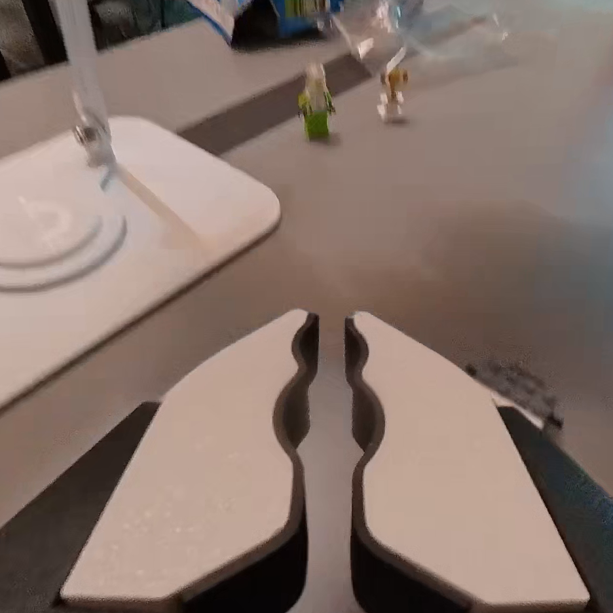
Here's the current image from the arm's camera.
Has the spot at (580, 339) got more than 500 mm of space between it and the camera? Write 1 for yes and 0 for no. 0
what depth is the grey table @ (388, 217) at 313 mm
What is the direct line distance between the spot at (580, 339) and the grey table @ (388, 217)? 126 mm
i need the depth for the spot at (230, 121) 392 mm
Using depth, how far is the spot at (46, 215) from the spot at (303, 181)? 146 mm
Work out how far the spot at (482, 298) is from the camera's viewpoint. 265 mm
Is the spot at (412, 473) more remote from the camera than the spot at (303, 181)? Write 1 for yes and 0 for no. 0
